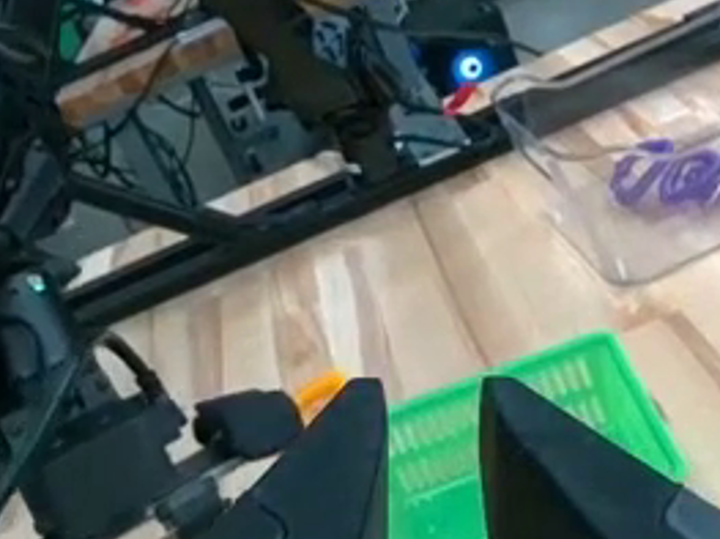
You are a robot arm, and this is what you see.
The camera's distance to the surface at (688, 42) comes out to 80.1 cm.
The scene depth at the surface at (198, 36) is 174.3 cm.
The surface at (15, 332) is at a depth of 38.9 cm.
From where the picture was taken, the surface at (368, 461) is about 8.1 cm away.
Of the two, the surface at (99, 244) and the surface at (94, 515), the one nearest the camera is the surface at (94, 515).
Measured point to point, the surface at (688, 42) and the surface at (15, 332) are 65.1 cm apart.
